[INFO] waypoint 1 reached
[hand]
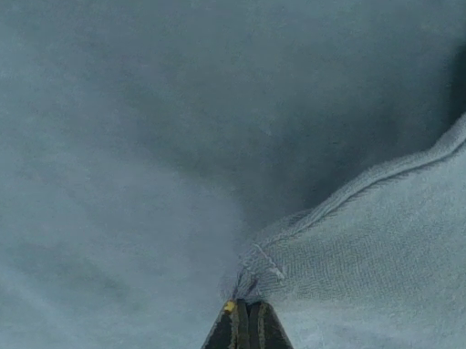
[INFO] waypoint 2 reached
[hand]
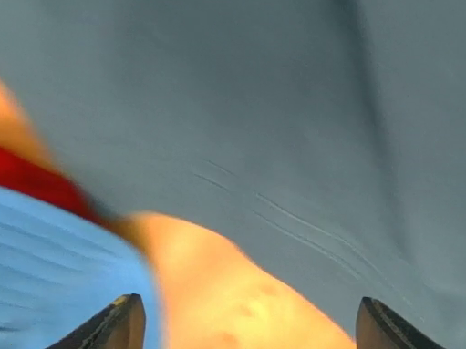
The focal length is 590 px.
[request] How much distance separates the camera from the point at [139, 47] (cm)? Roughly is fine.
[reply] 22
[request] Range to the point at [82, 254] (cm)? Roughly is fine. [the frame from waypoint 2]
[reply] 23
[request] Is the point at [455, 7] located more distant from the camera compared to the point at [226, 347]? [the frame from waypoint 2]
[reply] no
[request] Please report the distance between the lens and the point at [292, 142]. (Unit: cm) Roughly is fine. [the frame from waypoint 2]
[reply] 22
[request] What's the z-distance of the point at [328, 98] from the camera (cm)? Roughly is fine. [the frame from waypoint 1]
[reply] 17
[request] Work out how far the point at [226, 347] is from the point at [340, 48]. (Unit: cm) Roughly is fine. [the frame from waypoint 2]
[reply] 15
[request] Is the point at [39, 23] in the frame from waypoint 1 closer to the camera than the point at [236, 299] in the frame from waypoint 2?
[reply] yes
